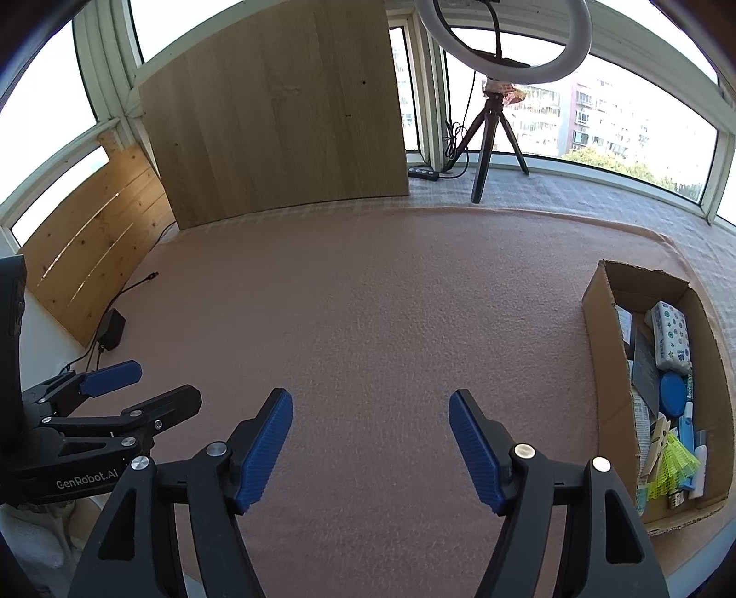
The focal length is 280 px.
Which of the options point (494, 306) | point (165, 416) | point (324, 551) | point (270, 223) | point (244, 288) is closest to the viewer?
point (165, 416)

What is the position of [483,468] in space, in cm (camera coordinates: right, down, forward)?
(3.4, 4.4, 7.1)

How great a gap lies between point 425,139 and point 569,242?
13.10 inches

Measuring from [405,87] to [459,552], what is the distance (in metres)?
0.668

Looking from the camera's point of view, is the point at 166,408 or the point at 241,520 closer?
the point at 166,408

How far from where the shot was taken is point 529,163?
46.6cm

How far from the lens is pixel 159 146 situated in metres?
0.415

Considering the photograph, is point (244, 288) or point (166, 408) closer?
point (166, 408)

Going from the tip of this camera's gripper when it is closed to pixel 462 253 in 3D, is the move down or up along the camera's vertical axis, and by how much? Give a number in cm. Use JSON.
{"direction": "up", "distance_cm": 12.0}

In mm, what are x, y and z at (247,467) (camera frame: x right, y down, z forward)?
(-34, 41, 66)

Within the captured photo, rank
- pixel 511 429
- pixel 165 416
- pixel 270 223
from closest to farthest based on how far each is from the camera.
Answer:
pixel 165 416
pixel 511 429
pixel 270 223

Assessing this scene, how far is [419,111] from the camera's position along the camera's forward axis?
1.382ft

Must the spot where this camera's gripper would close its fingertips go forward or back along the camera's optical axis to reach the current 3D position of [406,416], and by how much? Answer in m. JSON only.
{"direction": "forward", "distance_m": 0.101}

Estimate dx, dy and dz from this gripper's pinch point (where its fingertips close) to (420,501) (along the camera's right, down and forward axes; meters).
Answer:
(0.038, 0.103, 0.055)

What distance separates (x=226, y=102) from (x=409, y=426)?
23.06 inches

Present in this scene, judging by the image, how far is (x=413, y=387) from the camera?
0.246 m

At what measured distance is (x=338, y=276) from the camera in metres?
0.350

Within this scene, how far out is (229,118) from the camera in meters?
0.381

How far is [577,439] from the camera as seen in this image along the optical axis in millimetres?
182

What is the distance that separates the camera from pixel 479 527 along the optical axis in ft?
0.529

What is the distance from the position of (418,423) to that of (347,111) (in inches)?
17.60

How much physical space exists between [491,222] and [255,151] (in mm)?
425

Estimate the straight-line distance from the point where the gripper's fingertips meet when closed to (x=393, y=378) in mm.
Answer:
128

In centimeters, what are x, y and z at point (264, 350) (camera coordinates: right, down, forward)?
(-11.6, 3.4, 29.9)

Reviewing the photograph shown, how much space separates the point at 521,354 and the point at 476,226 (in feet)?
0.688

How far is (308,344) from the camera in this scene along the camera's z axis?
0.965 feet

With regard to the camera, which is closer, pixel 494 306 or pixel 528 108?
pixel 494 306
